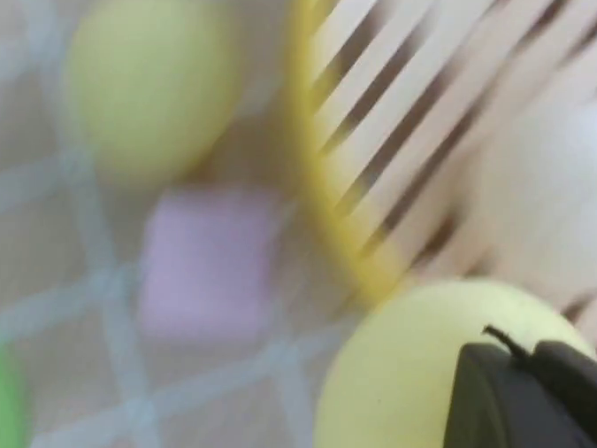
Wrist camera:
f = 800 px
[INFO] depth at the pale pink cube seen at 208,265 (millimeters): 227
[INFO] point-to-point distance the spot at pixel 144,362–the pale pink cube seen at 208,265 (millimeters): 50
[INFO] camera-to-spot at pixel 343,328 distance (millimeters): 263
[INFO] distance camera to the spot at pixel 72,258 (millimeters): 257
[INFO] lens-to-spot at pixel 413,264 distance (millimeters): 241
